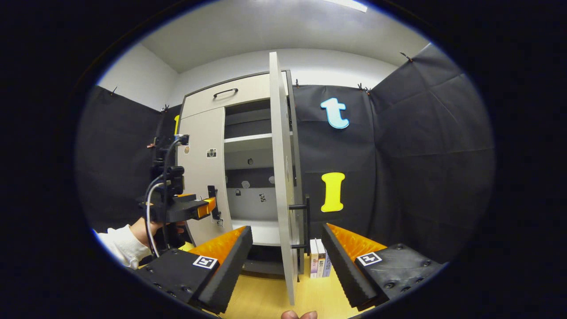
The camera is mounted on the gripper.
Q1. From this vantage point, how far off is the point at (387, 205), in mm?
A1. 652

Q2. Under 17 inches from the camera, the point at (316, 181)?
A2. nope

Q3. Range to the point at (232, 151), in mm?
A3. 677

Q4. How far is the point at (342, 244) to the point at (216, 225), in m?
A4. 0.489

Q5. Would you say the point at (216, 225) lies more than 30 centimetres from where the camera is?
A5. yep

